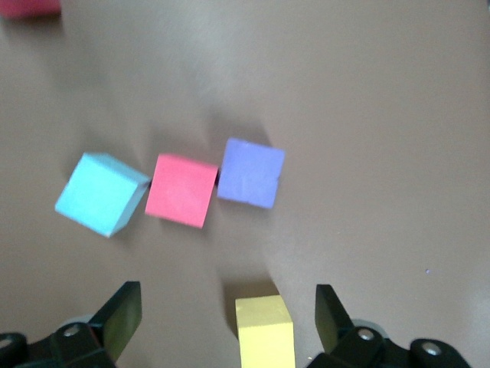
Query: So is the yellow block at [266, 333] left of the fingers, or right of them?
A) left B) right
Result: B
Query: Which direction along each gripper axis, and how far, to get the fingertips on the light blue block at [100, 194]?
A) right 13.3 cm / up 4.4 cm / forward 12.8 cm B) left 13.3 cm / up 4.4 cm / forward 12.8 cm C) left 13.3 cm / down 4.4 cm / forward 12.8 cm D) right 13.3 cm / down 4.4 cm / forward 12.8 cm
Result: B
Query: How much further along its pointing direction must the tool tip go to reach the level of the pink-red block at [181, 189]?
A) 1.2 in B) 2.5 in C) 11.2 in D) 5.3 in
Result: D
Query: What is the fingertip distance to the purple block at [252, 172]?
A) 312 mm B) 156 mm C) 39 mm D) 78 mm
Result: B
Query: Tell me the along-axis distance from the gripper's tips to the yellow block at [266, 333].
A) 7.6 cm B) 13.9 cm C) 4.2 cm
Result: B
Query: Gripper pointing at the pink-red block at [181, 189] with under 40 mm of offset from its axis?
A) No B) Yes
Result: A
